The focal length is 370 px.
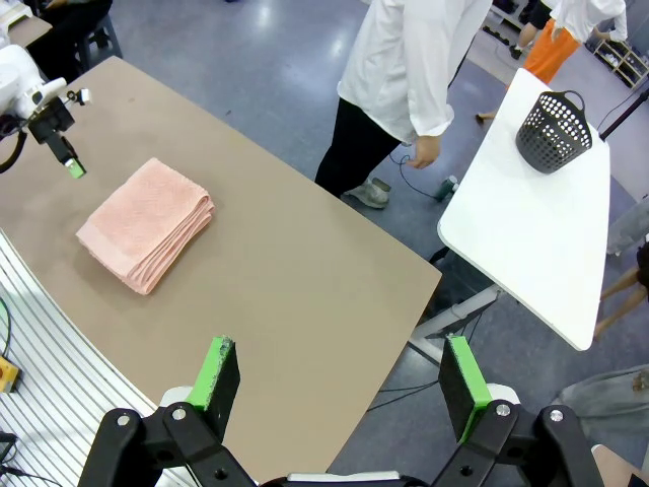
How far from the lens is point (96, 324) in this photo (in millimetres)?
625

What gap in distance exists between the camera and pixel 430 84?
764 mm

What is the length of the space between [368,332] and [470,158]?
1961 mm

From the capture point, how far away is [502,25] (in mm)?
3553

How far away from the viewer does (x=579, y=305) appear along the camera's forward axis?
89.5cm

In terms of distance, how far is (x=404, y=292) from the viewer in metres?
0.792

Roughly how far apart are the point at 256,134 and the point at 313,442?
1.747 meters

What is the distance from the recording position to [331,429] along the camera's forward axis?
0.640 meters

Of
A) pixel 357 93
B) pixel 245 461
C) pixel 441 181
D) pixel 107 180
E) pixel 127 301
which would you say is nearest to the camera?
pixel 245 461

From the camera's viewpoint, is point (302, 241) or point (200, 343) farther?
point (302, 241)

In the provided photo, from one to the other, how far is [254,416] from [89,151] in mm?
745

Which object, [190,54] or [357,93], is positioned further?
[190,54]

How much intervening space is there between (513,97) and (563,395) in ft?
5.111

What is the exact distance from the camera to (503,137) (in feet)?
3.699

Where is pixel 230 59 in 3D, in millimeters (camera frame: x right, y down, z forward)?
(-650, -1311, 2232)

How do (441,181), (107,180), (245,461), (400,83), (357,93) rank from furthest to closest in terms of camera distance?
1. (441,181)
2. (357,93)
3. (400,83)
4. (107,180)
5. (245,461)

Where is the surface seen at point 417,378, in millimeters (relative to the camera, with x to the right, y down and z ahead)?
(432, 605, 1616)

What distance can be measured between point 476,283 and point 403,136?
2.592 ft

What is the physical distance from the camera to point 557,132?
3.128 ft

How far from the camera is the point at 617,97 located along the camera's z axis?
11.993 ft

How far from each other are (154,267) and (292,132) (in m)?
1.568

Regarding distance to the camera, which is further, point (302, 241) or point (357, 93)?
point (357, 93)

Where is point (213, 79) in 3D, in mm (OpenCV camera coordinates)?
(-722, -1101, 2121)
